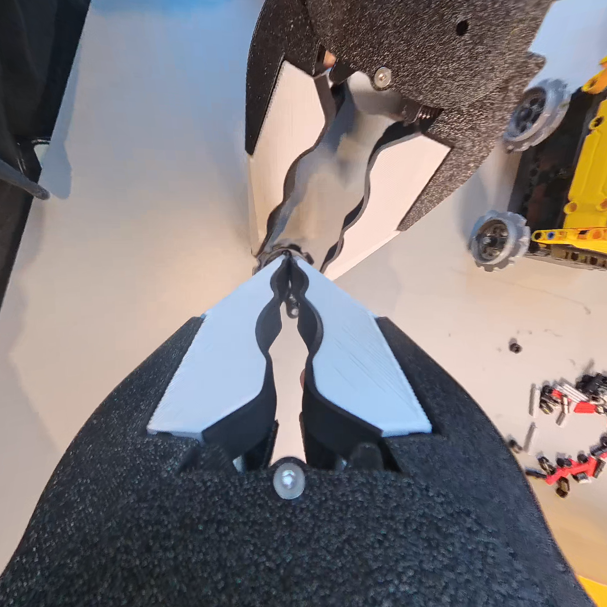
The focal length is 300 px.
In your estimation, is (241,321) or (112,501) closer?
(112,501)

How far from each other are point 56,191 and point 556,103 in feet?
1.02

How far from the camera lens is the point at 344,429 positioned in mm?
70

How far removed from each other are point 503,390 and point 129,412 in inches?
10.66

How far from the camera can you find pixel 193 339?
0.09 metres

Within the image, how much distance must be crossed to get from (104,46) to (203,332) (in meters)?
0.21

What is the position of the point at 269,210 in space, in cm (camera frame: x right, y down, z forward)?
(-1.8, -4.9, 15.2)

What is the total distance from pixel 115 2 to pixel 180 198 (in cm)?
12.0

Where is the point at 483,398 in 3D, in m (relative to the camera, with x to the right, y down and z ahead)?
(0.142, 0.075, 0.246)

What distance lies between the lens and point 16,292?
192mm

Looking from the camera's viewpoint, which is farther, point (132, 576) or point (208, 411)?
point (208, 411)

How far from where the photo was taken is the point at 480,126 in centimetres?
10.7

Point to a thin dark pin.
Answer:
[292,305]

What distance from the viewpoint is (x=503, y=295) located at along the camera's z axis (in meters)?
0.23

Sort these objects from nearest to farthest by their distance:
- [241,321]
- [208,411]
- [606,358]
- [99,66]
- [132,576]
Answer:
[132,576] → [208,411] → [241,321] → [99,66] → [606,358]

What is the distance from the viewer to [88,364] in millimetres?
207

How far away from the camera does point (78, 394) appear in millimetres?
210

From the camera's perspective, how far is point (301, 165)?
19.8 cm
